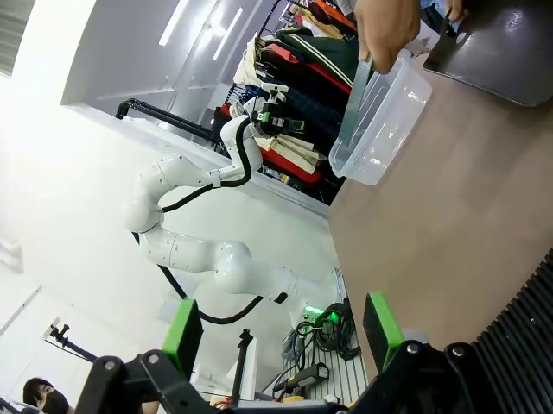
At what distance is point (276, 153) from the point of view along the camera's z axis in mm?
2052

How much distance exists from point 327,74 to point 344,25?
5.871ft

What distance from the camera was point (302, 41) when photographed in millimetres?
1615

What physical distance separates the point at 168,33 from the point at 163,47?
17.5 cm

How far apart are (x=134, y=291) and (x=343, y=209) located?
6.696ft

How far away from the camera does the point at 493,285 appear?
292 mm

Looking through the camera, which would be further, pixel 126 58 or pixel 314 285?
pixel 126 58

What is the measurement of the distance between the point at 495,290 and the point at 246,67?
6.124 ft

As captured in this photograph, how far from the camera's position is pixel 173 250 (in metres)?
0.88

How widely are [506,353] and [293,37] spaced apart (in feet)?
6.01

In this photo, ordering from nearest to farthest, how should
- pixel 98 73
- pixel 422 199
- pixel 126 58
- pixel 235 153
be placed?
1. pixel 422 199
2. pixel 235 153
3. pixel 98 73
4. pixel 126 58

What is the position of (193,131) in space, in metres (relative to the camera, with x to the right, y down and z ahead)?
(-0.606, -0.601, 2.148)

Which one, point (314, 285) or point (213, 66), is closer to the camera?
point (314, 285)

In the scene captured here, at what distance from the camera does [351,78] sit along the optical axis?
164.4 cm

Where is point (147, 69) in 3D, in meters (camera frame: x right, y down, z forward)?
(-1.366, -1.523, 2.826)

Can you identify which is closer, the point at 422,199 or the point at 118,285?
the point at 422,199

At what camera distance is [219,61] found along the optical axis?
5.28 metres

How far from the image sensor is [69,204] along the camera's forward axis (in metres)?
2.03

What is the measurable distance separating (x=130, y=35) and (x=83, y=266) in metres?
2.00

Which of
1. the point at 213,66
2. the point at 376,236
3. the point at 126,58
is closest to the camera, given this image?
the point at 376,236

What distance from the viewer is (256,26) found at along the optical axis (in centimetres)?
548.4

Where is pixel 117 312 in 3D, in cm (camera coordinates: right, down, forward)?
(-142.5, 87.3, 242.0)

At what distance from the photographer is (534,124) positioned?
304 millimetres
